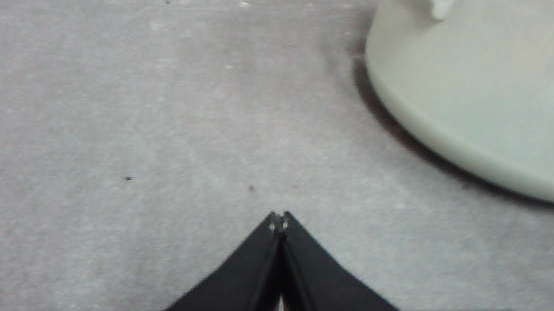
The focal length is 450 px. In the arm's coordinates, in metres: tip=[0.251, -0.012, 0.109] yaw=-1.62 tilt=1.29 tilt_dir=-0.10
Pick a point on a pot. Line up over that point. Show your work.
Pot: at (479, 44)
Where the gripper would land: below the picture
Error right in the picture ≈ 0.110 m
Error up in the picture ≈ 0.142 m
Picture right, in the arm's axes = (cos(yaw), sin(yaw)) = (cos(-1.62), sin(-1.62)) = (-0.049, -0.999)
Picture up, in the arm's axes = (-sin(yaw), cos(yaw)) = (0.999, -0.049)
Move = error right × picture right + error up × picture up = 0.110 × (-0.049, -0.999) + 0.142 × (0.999, -0.049) = (0.136, -0.117) m
New position = tip + move = (0.251, -0.012) + (0.136, -0.117) = (0.387, -0.129) m
Length of the move = √(0.136² + (-0.117)²) = 0.179 m
Lined up already (within 0.02 m)? 0.179 ≥ 0.02, so no
